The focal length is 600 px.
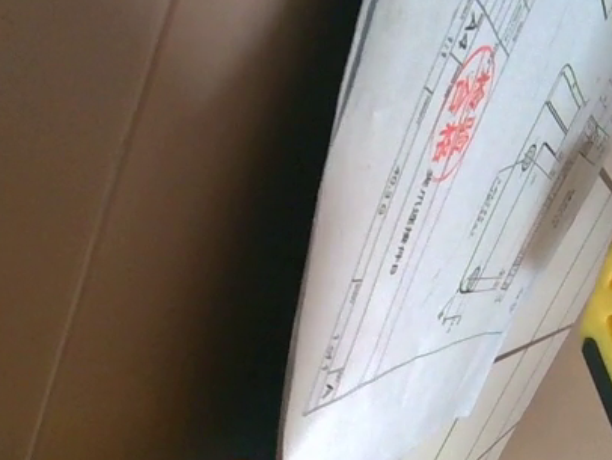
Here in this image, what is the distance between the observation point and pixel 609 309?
189 millimetres

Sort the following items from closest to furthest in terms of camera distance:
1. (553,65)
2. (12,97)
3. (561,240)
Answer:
1. (12,97)
2. (553,65)
3. (561,240)

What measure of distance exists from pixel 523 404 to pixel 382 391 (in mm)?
405

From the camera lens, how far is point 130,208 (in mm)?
62

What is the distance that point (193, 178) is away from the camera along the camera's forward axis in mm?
69

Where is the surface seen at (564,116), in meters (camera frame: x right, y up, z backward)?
(0.074, 0.032, -0.182)

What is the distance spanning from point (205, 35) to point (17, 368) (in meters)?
0.039

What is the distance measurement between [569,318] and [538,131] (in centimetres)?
35.3

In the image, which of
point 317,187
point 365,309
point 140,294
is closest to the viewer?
point 140,294

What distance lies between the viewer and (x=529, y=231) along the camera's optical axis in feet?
0.691

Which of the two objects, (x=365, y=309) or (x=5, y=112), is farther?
(x=365, y=309)

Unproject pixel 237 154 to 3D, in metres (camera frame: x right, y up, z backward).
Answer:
(-0.009, 0.009, -0.074)

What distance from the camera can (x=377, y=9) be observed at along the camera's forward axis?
7.6 cm

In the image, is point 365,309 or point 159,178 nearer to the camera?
point 159,178

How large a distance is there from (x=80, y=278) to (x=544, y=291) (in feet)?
0.972

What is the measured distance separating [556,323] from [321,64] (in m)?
0.397

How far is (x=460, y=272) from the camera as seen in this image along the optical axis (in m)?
0.164

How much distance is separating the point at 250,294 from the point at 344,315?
24mm

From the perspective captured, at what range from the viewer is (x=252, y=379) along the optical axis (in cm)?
10.2

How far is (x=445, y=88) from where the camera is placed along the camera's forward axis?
0.104m

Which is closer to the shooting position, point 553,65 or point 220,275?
point 220,275

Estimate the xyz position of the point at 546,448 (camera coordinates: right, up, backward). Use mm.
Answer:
(237, -216, -593)

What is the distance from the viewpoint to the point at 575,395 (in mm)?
579
